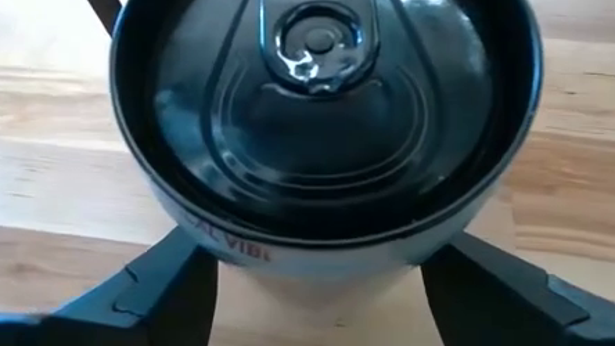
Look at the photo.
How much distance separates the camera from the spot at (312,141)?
3.2 in.
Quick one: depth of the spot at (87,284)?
7.8 in.
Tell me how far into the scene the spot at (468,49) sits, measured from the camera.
3.5 in.
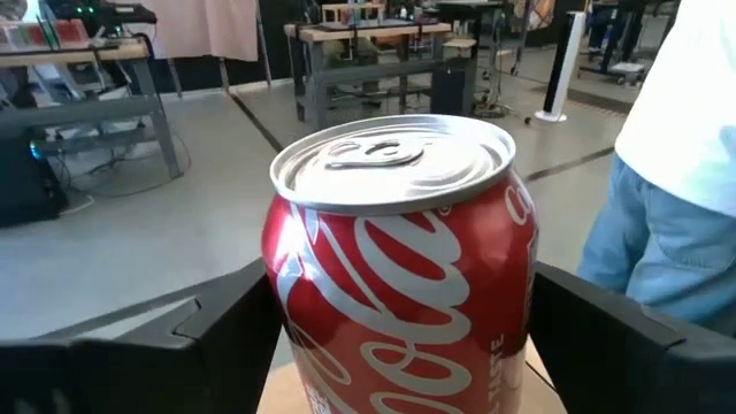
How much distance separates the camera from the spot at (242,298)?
3.0 in.
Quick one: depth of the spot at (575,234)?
77.8 in.
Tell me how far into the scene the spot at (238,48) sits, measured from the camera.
159.2 in.
